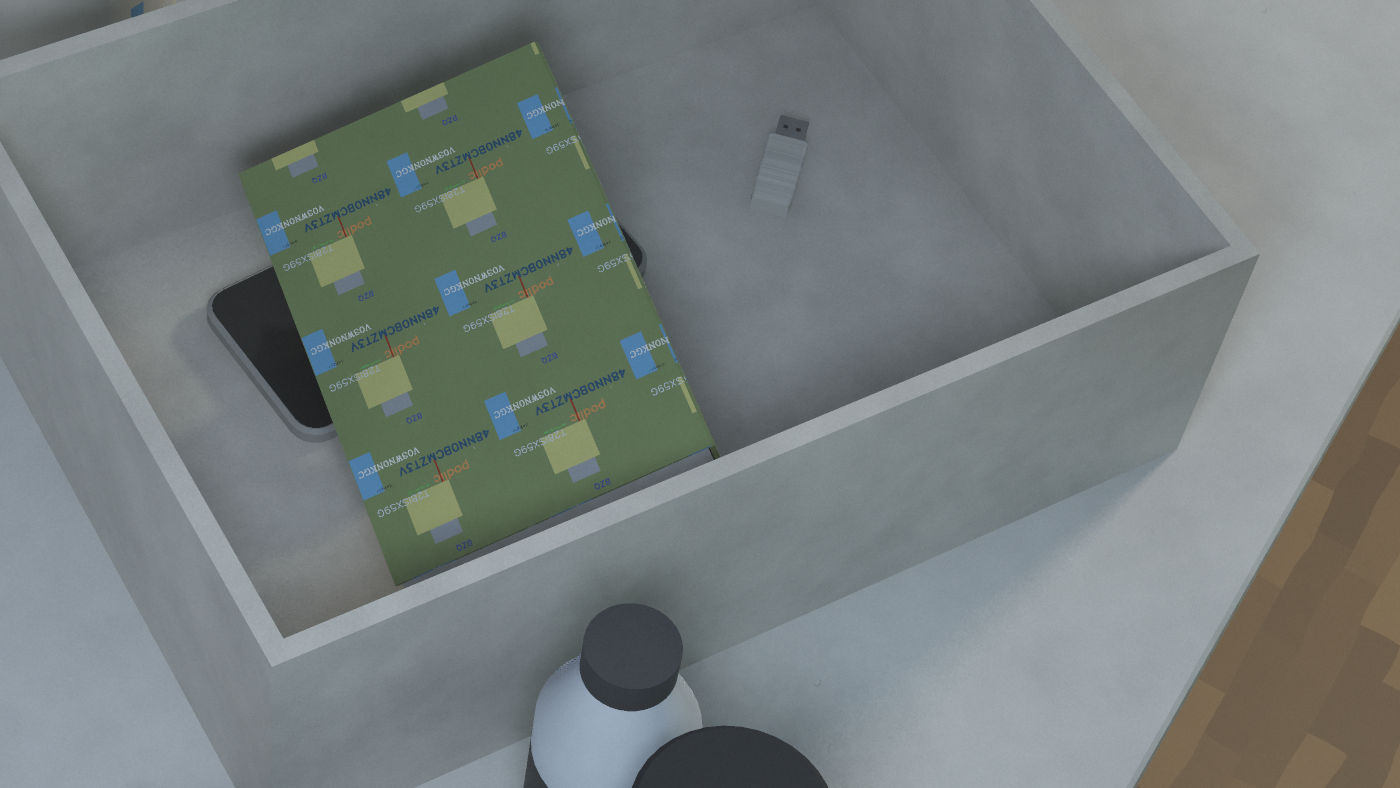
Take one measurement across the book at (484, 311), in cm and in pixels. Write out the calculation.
Real span ≈ 11.7 cm
Edges: (319, 385), (628, 248)
Apparent span = √((628 - 319)² + (385 - 248)²) = 338 px
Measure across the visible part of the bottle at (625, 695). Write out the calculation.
Real span ≈ 4.8 cm
Edges: (539, 695), (694, 695)
Apparent span = 694 - 539 = 155 px
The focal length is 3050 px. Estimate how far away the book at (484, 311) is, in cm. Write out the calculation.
Depth = focal length × real span / apparent span = 3050 × 11.7 / 338 = 105.6 cm
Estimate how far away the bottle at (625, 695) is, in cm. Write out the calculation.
Depth = focal length × real span / apparent span = 3050 × 4.8 / 155 = 94.5 cm
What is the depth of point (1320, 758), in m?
2.04
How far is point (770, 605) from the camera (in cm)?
107.8
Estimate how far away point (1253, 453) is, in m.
1.17
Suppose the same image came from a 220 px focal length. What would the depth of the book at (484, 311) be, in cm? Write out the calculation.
Depth = focal length × real span / apparent span = 220 × 11.7 / 338 = 7.6 cm
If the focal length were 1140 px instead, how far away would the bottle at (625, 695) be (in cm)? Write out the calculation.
Depth = focal length × real span / apparent span = 1140 × 4.8 / 155 = 35.3 cm
